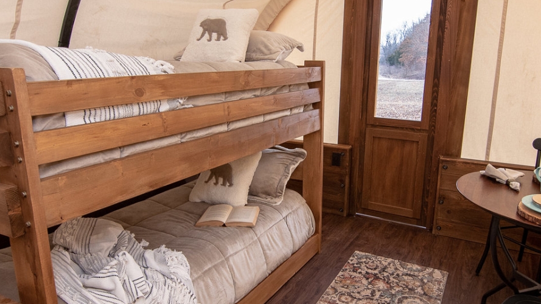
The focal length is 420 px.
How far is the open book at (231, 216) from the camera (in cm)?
244.3
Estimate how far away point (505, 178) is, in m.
2.29
